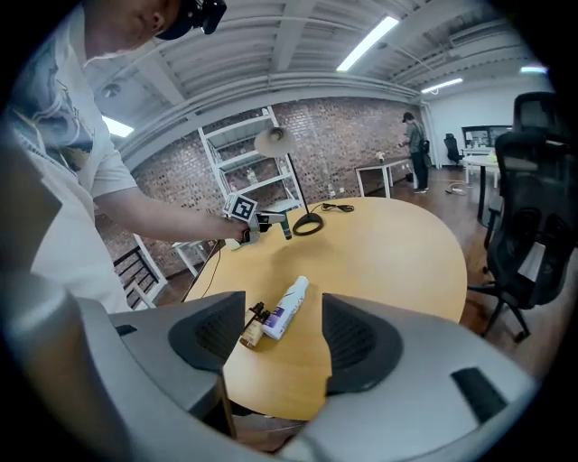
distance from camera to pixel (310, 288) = 30.0 cm
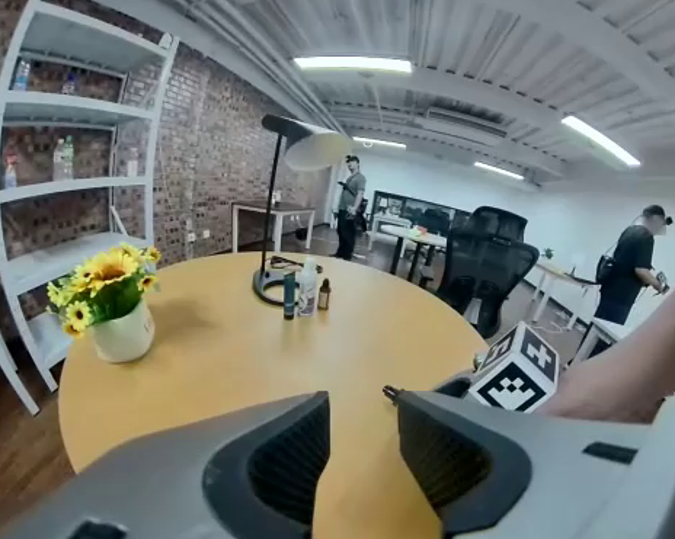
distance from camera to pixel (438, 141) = 453.9 cm
